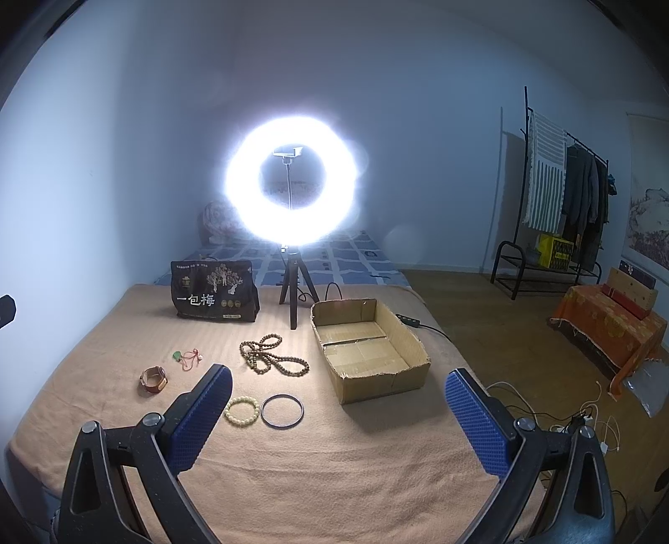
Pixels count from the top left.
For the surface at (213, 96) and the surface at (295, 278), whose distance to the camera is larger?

the surface at (213, 96)

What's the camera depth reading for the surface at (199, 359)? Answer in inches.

18.3 inches

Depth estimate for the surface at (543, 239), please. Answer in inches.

62.8 inches

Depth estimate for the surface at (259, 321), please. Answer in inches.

24.5 inches

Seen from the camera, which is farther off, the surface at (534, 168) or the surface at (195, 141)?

the surface at (534, 168)

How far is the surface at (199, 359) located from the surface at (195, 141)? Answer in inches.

48.0 inches

